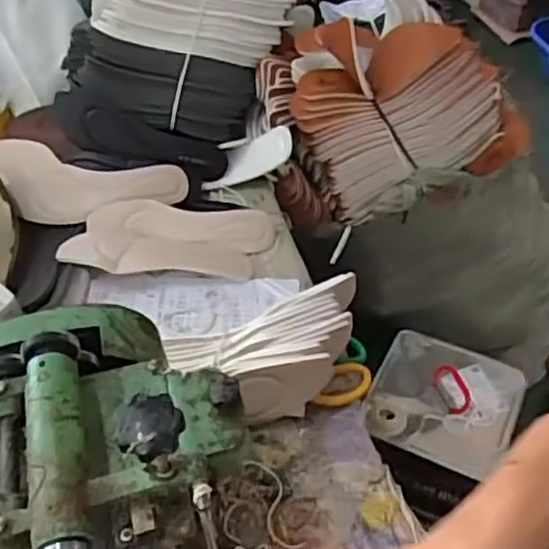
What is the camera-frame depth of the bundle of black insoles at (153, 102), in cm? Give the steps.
Edge pixels: (63, 64), (248, 114)
Physical span across the view: about 27.9 cm
Span in the image = sqrt((248 - 63)^2 + (114 - 64)^2) = 192 px
Focal length: about 690 px
Depth = focal length * physical span / span in the image = 690 * 27.9 / 192 = 100.3 cm
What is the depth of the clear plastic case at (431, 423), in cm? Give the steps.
Edge pixels: (375, 375), (513, 432)
Physical span across the view: about 25.3 cm
Span in the image = sqrt((513 - 375)^2 + (432 - 375)^2) = 149 px
Depth = focal length * physical span / span in the image = 690 * 25.3 / 149 = 117.2 cm
